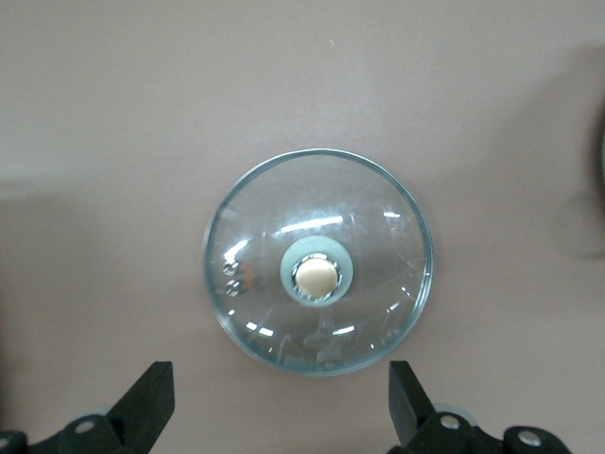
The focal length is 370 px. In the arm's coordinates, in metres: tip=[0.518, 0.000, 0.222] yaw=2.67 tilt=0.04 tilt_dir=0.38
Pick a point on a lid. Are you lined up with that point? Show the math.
Lid: at (318, 259)
Where the gripper would land: (300, 271)
Error right in the image ≈ 0.017 m
Error up in the image ≈ 0.010 m
Image right, in the arm's axes = (cos(yaw), sin(yaw)) = (cos(2.67), sin(2.67)) = (-0.891, 0.454)
Image up, in the arm's axes = (-sin(yaw), cos(yaw)) = (-0.454, -0.891)
Move = error right × image right + error up × image up = 0.017 × (-0.891, 0.454) + 0.010 × (-0.454, -0.891) = (-0.020, -0.001) m
Goal = tip + move = (0.518, 0.000) + (-0.020, -0.001) = (0.498, -0.001) m
Distance to move = √((-0.020)² + (-0.001)²) = 0.02002 m
Lined up (within 0.02 m)? 0.02002 ≥ 0.02, so no
